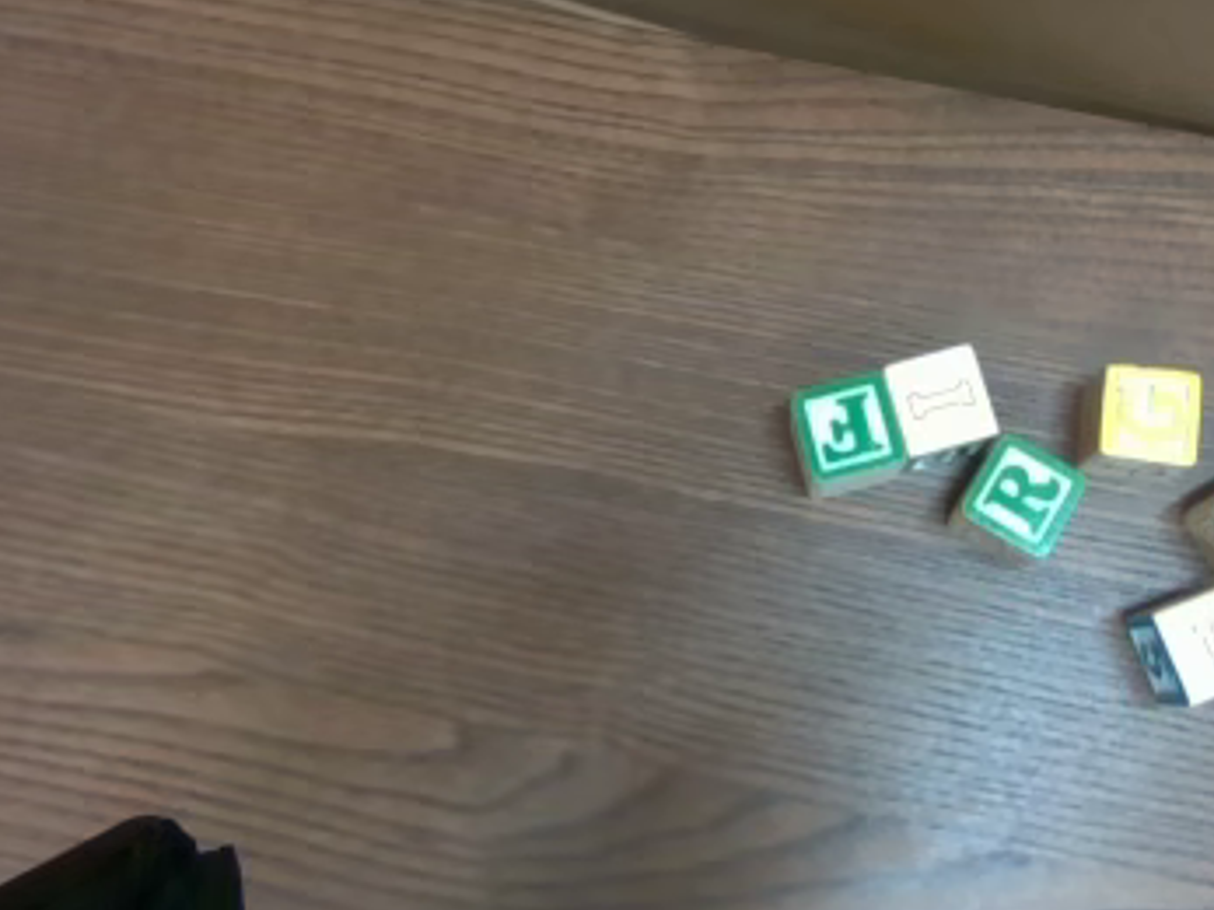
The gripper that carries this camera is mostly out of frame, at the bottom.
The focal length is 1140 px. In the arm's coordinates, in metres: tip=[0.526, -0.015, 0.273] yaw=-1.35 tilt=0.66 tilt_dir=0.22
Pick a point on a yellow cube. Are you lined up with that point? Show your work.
Yellow cube: pixel (1142, 407)
Spot straight below the gripper: (746, 768)
Gap right in the picture ≈ 0.123 m
Gap up in the picture ≈ 0.113 m
Picture right, in the arm's axes = (cos(yaw), sin(yaw)) = (cos(-1.35), sin(-1.35)) = (0.219, -0.976)
Picture up, in the arm's axes = (-sin(yaw), cos(yaw)) = (0.976, 0.219)
Move = gap right · picture right + gap up · picture up = 0.123 · (0.219, -0.976) + 0.113 · (0.976, 0.219) = (0.137, -0.095) m
Goal = tip + move = (0.526, -0.015) + (0.137, -0.095) = (0.663, -0.110) m
Distance to move = √(0.137² + (-0.095)²) = 0.167 m
Lined up (within 0.02 m)? 0.167 ≥ 0.02, so no
